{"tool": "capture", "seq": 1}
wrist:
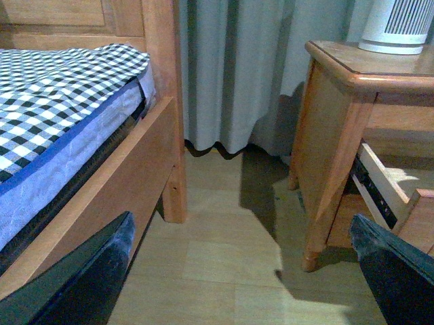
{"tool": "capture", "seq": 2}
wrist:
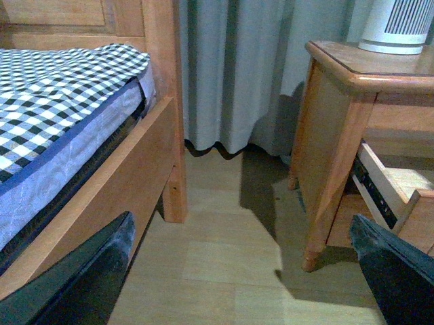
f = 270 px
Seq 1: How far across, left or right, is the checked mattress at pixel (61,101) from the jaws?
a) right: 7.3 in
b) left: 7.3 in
b
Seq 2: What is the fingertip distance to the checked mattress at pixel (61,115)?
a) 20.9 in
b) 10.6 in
b
